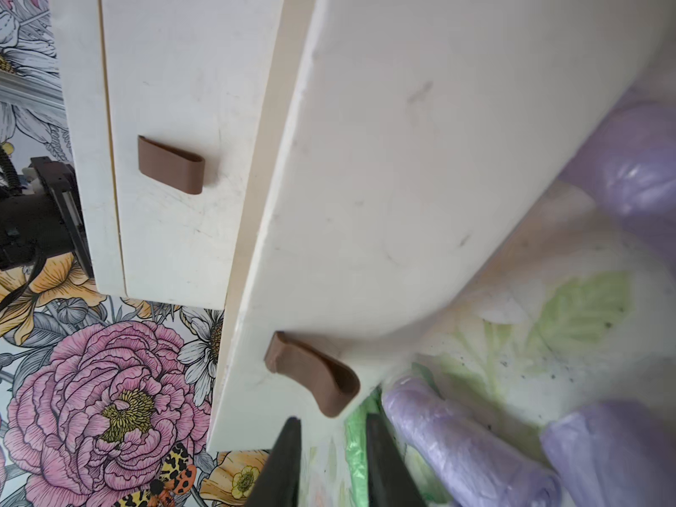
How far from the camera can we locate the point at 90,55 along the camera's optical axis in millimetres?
145

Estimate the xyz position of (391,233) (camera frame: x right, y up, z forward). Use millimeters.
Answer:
(15, 5, 79)

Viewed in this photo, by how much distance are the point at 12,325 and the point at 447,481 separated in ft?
2.597

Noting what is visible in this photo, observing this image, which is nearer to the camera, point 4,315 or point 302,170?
point 302,170

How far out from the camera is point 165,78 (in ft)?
0.514

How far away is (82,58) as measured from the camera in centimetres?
14.5

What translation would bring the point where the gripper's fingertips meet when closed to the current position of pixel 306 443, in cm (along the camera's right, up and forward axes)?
(-1.7, -4.9, 6.8)

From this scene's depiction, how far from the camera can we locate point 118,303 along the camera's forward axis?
2.010 feet

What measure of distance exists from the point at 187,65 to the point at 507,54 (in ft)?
0.533

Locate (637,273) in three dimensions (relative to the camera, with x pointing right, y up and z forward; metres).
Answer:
(0.119, -0.008, 0.115)

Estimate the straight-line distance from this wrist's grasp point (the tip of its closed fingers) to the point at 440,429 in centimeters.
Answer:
8.7

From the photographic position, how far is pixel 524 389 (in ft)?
0.475

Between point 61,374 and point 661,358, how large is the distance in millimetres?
823

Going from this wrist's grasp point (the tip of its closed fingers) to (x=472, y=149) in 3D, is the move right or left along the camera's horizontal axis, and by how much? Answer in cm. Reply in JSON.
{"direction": "right", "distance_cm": 3.2}

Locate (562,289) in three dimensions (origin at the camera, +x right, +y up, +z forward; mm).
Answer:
(108, -16, 138)

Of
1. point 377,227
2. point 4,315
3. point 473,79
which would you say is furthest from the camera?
point 4,315

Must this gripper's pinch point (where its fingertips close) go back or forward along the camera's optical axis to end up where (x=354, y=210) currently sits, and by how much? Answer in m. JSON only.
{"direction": "back", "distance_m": 0.020}

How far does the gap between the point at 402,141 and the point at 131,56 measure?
165 millimetres

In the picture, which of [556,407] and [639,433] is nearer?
[639,433]

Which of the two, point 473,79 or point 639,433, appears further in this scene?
point 639,433

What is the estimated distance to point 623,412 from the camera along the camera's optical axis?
0.099 m

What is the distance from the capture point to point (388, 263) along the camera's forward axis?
0.087 metres

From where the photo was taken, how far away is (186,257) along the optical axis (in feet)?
0.729

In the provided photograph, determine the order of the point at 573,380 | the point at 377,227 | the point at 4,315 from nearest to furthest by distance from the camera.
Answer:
the point at 377,227
the point at 573,380
the point at 4,315

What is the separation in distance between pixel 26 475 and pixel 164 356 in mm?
277

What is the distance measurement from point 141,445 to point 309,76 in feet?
2.523

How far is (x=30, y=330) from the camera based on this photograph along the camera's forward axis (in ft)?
1.774
